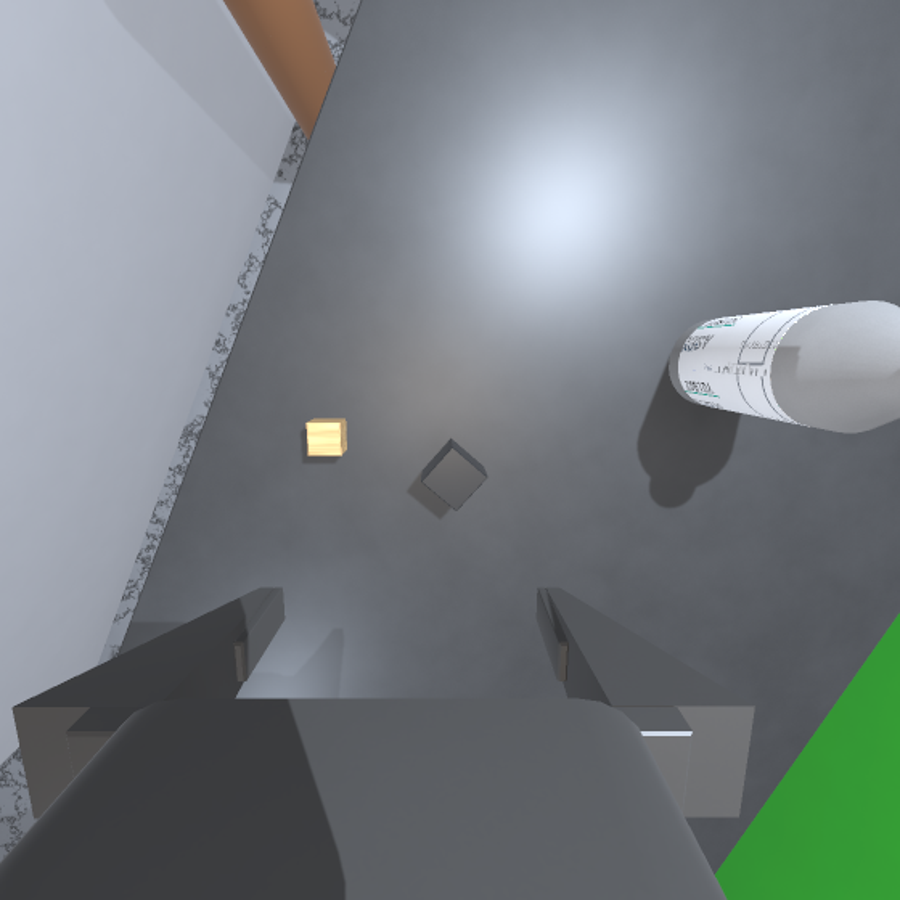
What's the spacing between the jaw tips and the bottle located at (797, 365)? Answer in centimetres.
23.3cm.
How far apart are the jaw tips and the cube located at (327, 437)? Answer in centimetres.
24.3cm.
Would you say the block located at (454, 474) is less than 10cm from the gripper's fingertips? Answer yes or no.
No.
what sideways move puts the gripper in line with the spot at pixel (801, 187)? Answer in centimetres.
Right 27.1cm.
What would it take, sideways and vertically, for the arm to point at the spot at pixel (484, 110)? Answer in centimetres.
Right 3.6cm, then up 23.8cm.
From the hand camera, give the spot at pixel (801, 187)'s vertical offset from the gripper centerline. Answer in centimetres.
Up 19.0cm.
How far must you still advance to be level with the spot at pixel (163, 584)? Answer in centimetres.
25.2cm.
